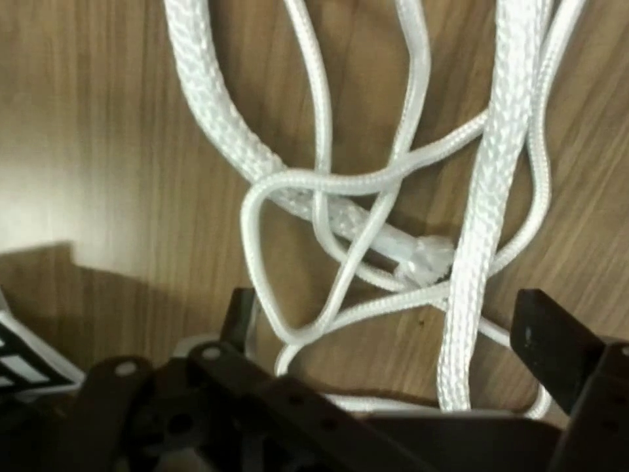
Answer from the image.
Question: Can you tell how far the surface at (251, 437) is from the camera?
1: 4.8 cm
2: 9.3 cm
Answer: 2

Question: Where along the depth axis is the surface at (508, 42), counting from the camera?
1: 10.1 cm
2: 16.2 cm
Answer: 2

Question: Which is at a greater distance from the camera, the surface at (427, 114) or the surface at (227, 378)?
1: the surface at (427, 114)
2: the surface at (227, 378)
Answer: 1

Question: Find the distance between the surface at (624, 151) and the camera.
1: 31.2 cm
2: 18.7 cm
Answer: 2

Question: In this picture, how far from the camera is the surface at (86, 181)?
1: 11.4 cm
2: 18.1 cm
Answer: 2

